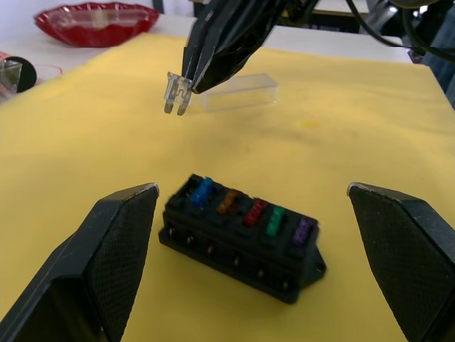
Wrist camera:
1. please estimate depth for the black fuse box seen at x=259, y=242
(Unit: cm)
15.1 cm
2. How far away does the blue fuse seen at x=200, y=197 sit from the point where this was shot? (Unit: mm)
169 mm
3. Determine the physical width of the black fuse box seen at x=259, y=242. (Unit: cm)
4.7 cm
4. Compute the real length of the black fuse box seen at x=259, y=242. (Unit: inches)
4.0 in
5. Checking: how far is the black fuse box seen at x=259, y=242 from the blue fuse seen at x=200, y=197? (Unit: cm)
4.4 cm
